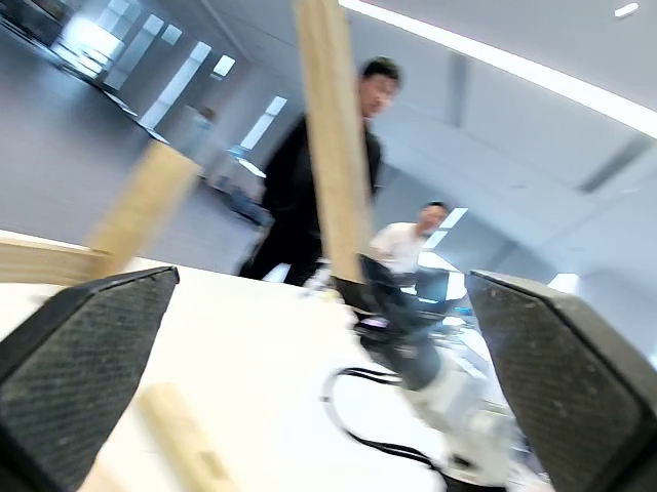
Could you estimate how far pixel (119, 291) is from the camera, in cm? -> About 6.8 centimeters.
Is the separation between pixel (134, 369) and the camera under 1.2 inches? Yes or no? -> No.
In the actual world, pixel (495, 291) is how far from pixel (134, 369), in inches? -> About 3.6 inches.
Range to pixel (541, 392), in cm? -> About 6.1 centimeters.
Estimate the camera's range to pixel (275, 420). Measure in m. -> About 0.459 meters.
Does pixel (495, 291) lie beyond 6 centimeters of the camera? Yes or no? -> Yes.
